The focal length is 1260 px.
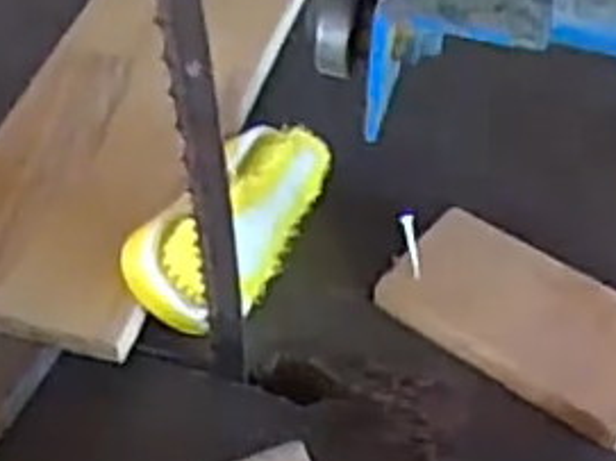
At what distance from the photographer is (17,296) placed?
56.9 centimetres

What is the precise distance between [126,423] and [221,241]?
0.107 meters

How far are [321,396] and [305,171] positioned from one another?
0.111 meters

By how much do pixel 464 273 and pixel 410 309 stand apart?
0.032 meters

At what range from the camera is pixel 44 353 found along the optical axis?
1.853 ft

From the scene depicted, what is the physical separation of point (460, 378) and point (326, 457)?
0.074 meters

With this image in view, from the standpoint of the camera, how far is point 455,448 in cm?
55.4

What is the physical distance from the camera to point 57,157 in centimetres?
61.8

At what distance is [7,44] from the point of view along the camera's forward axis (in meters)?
0.754

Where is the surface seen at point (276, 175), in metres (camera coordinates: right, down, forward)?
(-0.015, -0.026, 0.598)

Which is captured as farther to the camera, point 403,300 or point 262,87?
point 262,87

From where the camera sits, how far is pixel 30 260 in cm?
57.9

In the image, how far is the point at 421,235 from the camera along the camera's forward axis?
61.2 cm

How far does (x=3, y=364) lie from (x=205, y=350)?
87 millimetres

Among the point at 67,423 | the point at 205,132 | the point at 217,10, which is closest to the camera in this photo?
the point at 205,132

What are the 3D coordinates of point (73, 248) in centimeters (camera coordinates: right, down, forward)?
(-10.6, 0.8, 58.4)

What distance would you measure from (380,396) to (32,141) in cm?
21.0

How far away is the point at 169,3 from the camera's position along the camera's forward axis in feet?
1.300

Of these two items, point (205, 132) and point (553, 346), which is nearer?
point (205, 132)

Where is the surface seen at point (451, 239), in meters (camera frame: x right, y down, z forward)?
(0.070, 0.004, 0.611)

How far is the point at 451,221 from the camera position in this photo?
61.9 cm

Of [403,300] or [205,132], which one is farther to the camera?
[403,300]

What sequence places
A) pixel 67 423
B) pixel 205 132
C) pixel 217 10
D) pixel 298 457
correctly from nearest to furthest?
1. pixel 205 132
2. pixel 298 457
3. pixel 67 423
4. pixel 217 10
